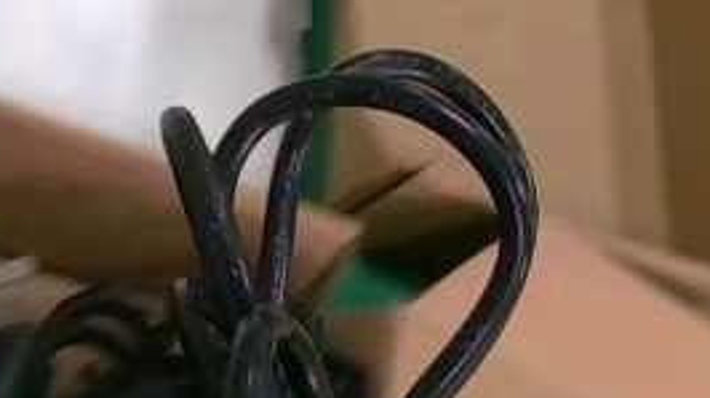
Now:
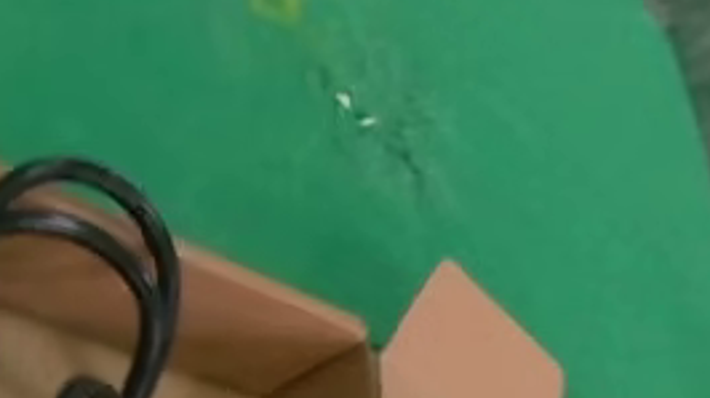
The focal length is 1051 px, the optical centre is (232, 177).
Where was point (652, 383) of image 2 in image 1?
out of view
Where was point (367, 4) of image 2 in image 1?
out of view
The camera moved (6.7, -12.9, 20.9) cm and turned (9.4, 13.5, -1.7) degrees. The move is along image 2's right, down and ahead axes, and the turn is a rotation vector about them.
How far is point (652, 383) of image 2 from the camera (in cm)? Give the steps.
Match in image 1: out of view, so can't triangulate
Depth by eye ≈ 56.9 cm
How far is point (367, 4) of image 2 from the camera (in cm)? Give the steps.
Match in image 1: out of view, so can't triangulate
Depth by eye ≈ 55.3 cm
